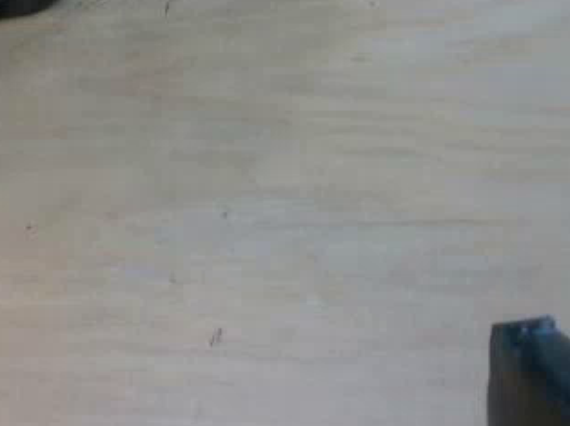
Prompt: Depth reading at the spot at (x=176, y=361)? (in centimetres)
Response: 30.0 cm

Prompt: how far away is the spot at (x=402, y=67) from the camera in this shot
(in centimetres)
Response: 33.0 cm

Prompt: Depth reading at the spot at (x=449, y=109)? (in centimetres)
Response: 32.0 cm

